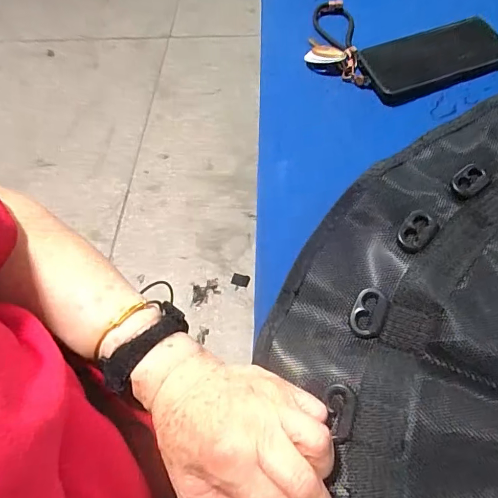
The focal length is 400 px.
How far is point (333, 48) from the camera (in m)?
0.47
